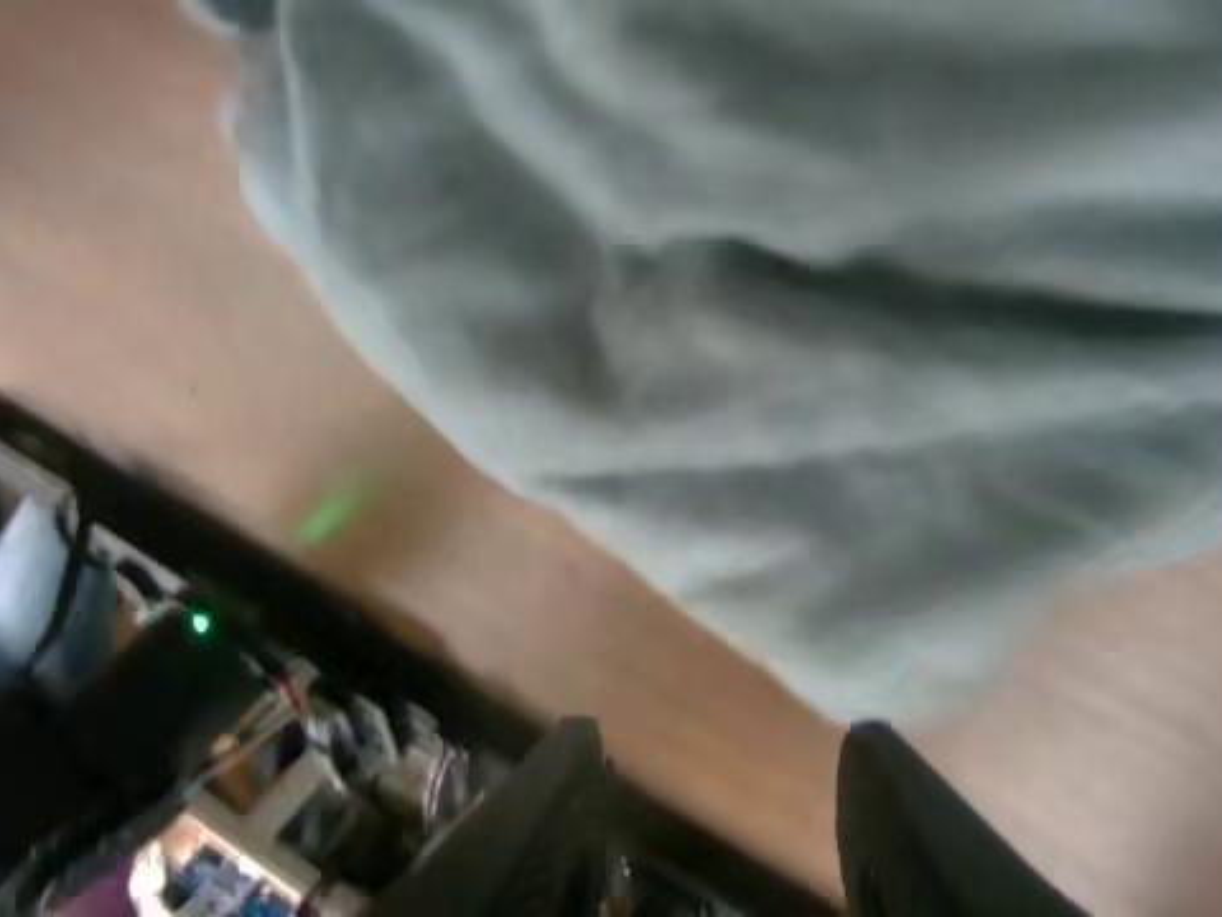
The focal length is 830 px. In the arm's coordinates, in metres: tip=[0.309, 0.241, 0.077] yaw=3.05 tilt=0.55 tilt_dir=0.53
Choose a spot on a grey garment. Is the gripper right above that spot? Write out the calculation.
Grey garment: at (940, 304)
Going straight down, the gripper lands at: (862, 498)
Error right in the picture ≈ 0.006 m
Error up in the picture ≈ 0.036 m
Picture right, in the arm's axes = (cos(yaw), sin(yaw)) = (cos(3.05), sin(3.05)) = (-0.996, 0.091)
Picture up, in the arm's axes = (-sin(yaw), cos(yaw)) = (-0.091, -0.996)
Move = error right × picture right + error up × picture up = 0.006 × (-0.996, 0.091) + 0.036 × (-0.091, -0.996) = (-0.009, -0.035) m
Goal = tip + move = (0.309, 0.241) + (-0.009, -0.035) = (0.300, 0.206) m
Distance to move = √((-0.009)² + (-0.035)²) = 0.036 m
Lined up (within 0.02 m)? 0.036 ≥ 0.02, so no
